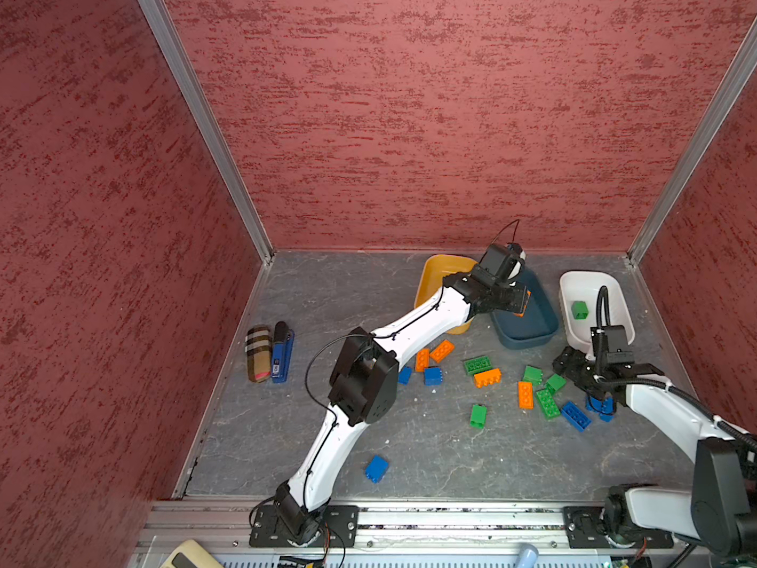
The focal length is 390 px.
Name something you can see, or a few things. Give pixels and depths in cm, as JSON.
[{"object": "blue lego", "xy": [376, 467], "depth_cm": 83.1}, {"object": "aluminium front rail", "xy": [386, 529], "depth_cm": 76.5}, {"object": "white slotted cable duct", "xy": [597, 567], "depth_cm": 71.7}]
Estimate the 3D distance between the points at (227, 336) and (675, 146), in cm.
128.6
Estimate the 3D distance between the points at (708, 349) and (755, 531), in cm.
63.9
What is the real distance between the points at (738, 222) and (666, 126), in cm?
28.8
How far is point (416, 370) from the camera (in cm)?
96.9
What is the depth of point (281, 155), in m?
1.01
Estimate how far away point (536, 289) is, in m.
1.10
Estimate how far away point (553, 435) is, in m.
0.88
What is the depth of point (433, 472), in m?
0.83
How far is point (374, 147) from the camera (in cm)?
97.7
